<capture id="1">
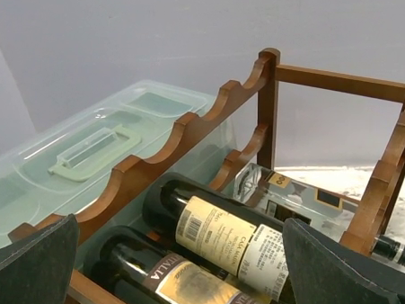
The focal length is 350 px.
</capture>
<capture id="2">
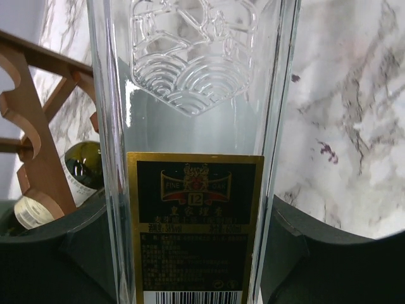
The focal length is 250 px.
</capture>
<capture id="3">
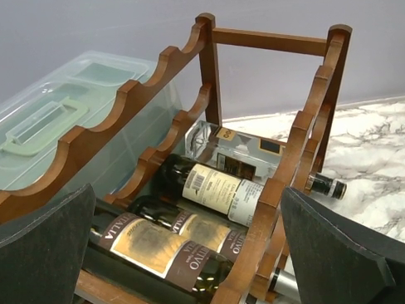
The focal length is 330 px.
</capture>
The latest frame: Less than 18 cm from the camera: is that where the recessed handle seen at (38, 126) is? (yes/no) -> no
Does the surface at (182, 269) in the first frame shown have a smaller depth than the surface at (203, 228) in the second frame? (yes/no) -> no
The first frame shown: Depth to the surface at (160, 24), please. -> 60.2 cm
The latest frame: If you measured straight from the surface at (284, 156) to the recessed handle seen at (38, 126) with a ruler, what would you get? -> 33.0 cm
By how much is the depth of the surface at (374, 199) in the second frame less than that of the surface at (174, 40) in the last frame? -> 41.5 cm
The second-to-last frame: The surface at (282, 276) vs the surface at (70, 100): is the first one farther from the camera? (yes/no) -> no
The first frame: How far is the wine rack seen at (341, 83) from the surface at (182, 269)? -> 33.8 cm
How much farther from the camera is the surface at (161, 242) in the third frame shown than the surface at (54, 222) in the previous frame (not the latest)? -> 22.5 cm
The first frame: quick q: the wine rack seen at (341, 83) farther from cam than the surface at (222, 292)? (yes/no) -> yes
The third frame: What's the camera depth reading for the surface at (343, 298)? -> 8.5 cm
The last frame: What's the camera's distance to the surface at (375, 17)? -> 63.6 cm
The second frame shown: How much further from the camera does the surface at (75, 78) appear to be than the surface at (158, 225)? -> 32.4 cm
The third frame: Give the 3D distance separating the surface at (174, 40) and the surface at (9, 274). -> 60.1 cm
